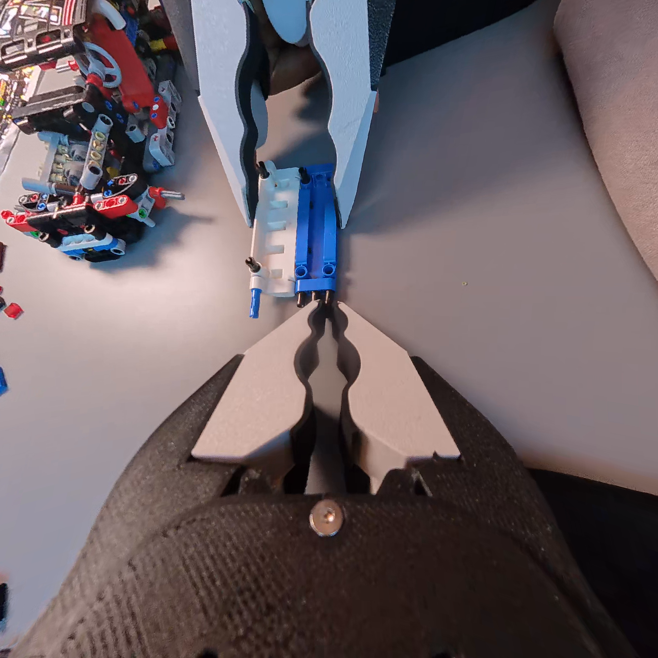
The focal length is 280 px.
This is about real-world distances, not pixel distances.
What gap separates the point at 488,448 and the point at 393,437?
22 millimetres

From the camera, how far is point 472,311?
14.5 cm

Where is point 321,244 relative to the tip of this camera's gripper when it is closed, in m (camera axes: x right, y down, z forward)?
(-0.005, -0.036, 0.012)

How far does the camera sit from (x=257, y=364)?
9.2 cm

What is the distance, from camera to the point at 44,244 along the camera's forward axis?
206 mm

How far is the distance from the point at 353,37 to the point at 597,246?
0.156 m

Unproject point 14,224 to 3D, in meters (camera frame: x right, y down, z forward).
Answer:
(-0.202, -0.067, 0.177)

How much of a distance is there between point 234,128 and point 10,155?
0.847 feet

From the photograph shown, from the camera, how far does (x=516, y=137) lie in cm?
17.0

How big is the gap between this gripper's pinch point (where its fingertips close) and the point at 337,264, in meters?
0.027

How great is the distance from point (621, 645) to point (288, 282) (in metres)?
0.154

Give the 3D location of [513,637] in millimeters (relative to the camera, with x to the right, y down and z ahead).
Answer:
(25, 43, 38)

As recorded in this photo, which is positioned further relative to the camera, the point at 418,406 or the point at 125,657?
the point at 418,406

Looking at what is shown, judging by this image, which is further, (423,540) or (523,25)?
(523,25)

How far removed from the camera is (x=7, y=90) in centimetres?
26.1

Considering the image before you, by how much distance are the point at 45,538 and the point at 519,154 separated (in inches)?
13.42

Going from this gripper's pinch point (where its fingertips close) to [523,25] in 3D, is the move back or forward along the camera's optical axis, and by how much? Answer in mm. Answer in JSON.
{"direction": "forward", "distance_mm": 40}

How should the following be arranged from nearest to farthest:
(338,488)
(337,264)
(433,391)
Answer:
1. (433,391)
2. (338,488)
3. (337,264)

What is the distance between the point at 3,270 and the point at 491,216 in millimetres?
338

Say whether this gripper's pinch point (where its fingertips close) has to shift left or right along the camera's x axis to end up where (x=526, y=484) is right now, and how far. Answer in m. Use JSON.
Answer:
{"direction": "right", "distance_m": 0.042}

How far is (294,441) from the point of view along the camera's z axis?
0.228 feet

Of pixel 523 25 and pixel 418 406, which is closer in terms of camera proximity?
pixel 418 406

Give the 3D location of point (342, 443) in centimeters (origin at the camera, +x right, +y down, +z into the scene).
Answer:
(0.6, 5.6, 13.4)

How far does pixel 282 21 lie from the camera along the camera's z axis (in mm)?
140

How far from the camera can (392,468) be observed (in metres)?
0.066

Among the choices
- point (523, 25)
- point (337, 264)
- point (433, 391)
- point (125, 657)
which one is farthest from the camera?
point (523, 25)

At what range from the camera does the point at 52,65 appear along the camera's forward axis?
198 millimetres
